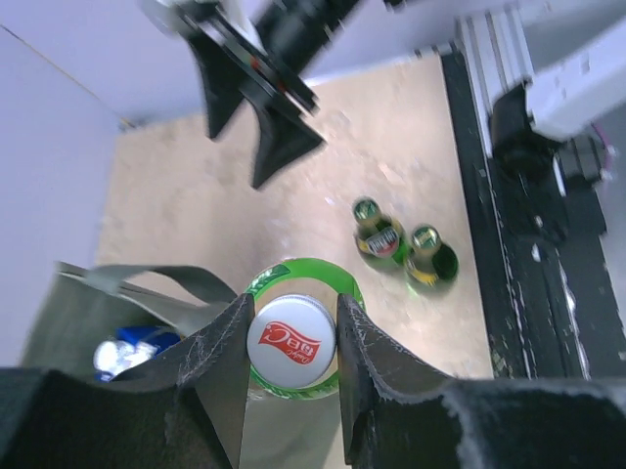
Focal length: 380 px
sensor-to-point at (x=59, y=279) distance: 0.351 m
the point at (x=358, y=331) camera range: 0.102 m
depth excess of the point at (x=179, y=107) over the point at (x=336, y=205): 0.226 m
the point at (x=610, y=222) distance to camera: 0.485 m
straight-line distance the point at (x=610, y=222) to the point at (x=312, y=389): 0.522 m
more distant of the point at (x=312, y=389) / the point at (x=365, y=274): the point at (x=365, y=274)
